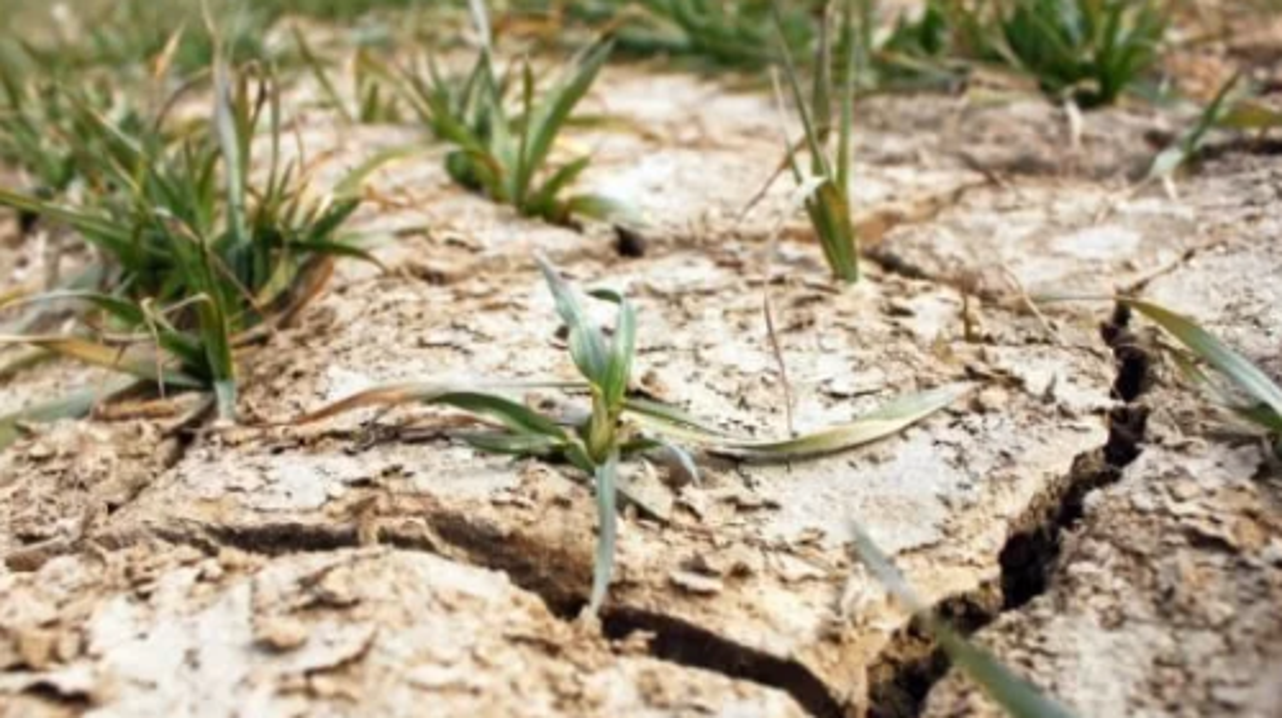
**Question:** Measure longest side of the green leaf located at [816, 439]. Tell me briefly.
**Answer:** 9.1 centimetres or so.

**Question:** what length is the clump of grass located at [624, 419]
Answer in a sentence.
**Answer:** It comes to about 17.9 centimetres.

